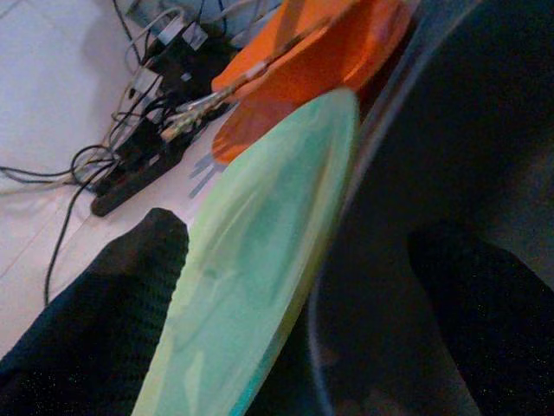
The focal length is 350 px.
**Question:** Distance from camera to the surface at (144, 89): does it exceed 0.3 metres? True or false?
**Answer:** true

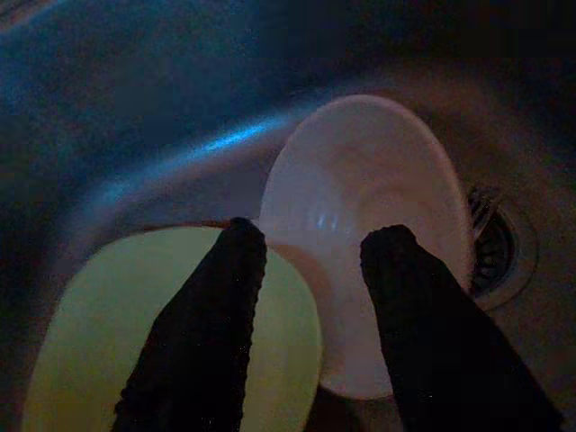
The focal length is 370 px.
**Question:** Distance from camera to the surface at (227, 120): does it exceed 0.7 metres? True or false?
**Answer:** false

